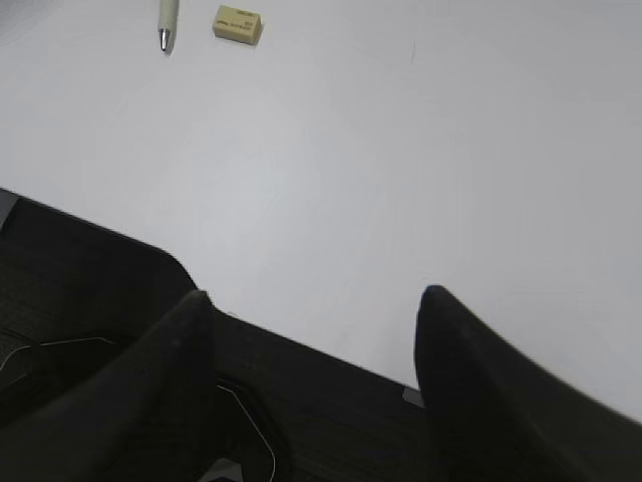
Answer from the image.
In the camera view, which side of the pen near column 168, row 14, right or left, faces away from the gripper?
left

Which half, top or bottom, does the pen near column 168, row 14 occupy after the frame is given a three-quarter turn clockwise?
bottom

